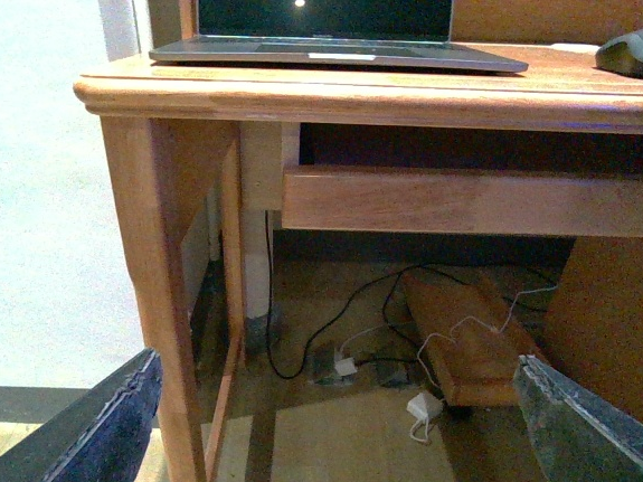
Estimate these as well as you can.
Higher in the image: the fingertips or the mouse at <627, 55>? The mouse at <627, 55>.
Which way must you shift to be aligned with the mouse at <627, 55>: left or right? Right.
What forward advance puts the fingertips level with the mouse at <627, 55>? 13.2 in.
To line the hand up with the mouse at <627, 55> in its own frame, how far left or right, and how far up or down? 10.6 in to the right / 1.7 in up.
